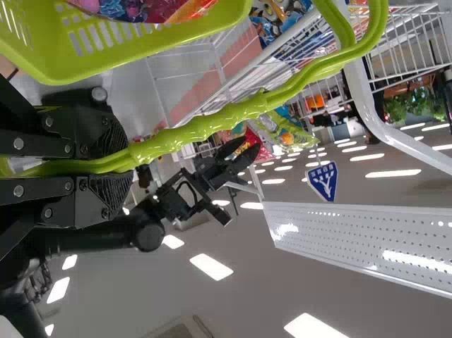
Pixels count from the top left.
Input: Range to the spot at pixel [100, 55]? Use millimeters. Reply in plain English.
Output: The distance from the camera to the spot at pixel [100, 55] is 329 mm.
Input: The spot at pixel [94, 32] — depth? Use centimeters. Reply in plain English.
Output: The estimated depth of the spot at pixel [94, 32] from the camera is 32.0 cm.
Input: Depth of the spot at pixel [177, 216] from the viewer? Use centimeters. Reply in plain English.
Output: The depth of the spot at pixel [177, 216] is 59.4 cm.
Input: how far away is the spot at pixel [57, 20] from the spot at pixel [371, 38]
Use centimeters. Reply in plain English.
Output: Going straight from the spot at pixel [371, 38] to the spot at pixel [57, 20] covers 31.6 cm.
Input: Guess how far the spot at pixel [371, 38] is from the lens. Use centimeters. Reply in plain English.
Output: The spot at pixel [371, 38] has a depth from the camera of 16.3 cm.
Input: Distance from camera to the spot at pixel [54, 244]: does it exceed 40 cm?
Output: yes
